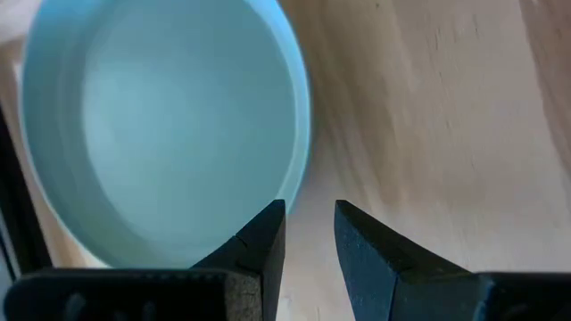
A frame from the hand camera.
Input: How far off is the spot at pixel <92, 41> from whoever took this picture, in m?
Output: About 0.182 m.
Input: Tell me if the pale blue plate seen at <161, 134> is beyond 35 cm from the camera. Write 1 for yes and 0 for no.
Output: 0
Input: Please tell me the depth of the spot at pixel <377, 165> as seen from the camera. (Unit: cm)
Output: About 14.0 cm from the camera.
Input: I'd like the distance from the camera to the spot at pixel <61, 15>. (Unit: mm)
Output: The depth is 173 mm.
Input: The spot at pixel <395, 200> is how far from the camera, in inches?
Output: Around 5.5 in.
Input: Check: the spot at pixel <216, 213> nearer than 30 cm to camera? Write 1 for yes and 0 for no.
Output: 1
